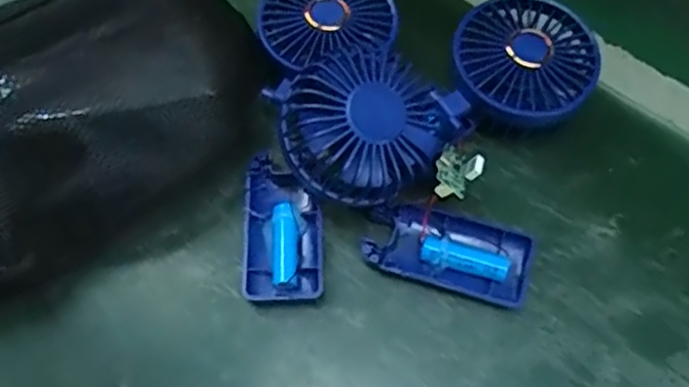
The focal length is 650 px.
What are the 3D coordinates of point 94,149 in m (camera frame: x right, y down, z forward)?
(-0.134, -0.024, 0.351)

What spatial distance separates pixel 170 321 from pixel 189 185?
0.263 ft

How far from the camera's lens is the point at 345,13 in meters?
0.415

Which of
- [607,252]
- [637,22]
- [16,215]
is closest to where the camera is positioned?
[16,215]

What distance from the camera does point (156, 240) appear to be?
0.394 meters

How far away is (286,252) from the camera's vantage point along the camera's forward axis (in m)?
0.379

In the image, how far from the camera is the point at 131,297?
0.382m

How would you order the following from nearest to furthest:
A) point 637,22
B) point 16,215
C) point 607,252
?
point 16,215, point 607,252, point 637,22

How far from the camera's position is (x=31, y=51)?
37.1 cm

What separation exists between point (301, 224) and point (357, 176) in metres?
0.060

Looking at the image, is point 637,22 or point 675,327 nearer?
point 675,327

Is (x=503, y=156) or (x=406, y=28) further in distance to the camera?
(x=406, y=28)

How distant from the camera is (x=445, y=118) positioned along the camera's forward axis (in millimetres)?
396

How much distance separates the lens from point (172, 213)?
393mm

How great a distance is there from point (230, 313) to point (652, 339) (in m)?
0.236

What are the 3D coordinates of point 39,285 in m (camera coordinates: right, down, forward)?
(-0.172, 0.052, 0.369)

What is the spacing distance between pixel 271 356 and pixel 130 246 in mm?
107

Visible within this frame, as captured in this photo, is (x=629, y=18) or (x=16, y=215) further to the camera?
(x=629, y=18)

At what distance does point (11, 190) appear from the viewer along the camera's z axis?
1.139 ft

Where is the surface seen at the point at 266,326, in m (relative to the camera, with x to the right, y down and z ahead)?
(-0.044, 0.075, 0.370)

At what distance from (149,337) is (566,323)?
237 millimetres

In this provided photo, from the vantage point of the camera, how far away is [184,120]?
1.215ft

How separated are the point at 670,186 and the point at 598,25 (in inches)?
6.48
